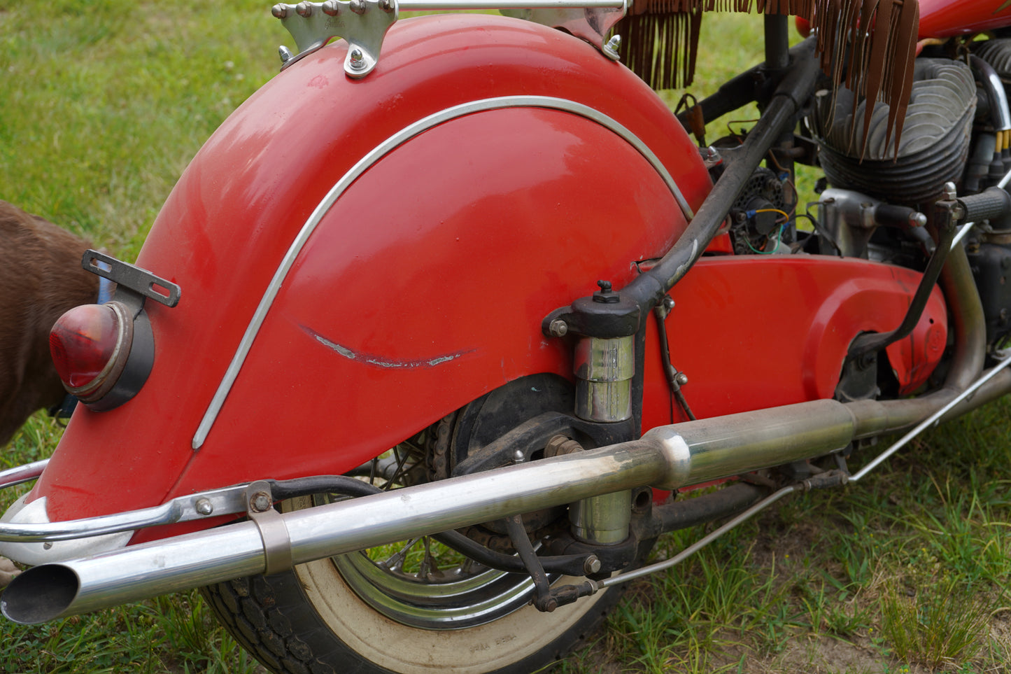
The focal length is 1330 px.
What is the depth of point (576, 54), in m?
1.51
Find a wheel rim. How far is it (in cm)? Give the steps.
Position in the image: (425, 577)
Opposite edges: (317, 496), (491, 621)
Size in the image = √((491 − 317)² + (621 − 496)²) = 214 px
True size ≈ 26.4 cm
Distance = focal length × true size ÷ size in the image = 1330 × 26.4 ÷ 214 = 164.1 cm
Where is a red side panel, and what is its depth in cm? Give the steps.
Position in the image: (786, 331)
Opposite edges: (646, 358), (943, 301)
Size in the image = √((943 − 646)² + (358 − 301)²) = 302 px
True size ≈ 37.9 cm
Distance = focal length × true size ÷ size in the image = 1330 × 37.9 ÷ 302 = 166.9 cm
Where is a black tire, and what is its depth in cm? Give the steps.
Position in the image: (413, 600)
Opposite edges: (259, 658), (647, 546)
Size in the image = √((647 − 259)² + (658 − 546)²) = 404 px
True size ≈ 46.4 cm
Distance = focal length × true size ÷ size in the image = 1330 × 46.4 ÷ 404 = 152.8 cm
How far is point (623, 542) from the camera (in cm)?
148.1
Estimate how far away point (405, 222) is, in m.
1.37
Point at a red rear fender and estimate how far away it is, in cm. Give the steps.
Position in the image: (381, 253)
Opposite edges: (32, 496), (639, 81)
Size in the image = √((639 − 32)² + (496 − 81)²) = 735 px
True size ≈ 75.9 cm
Distance = focal length × true size ÷ size in the image = 1330 × 75.9 ÷ 735 = 137.3 cm
